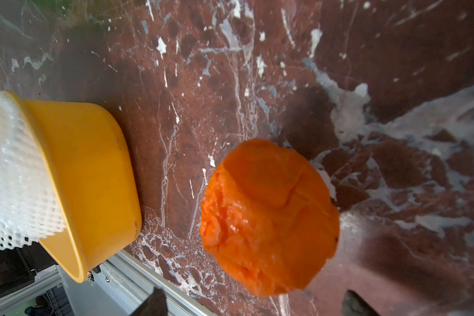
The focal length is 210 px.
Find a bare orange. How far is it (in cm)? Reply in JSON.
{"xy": [270, 218], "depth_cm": 7.1}
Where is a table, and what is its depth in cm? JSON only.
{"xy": [411, 89], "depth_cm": 8.0}
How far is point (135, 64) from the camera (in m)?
0.165
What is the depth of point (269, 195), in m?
0.074
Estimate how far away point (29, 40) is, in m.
0.268
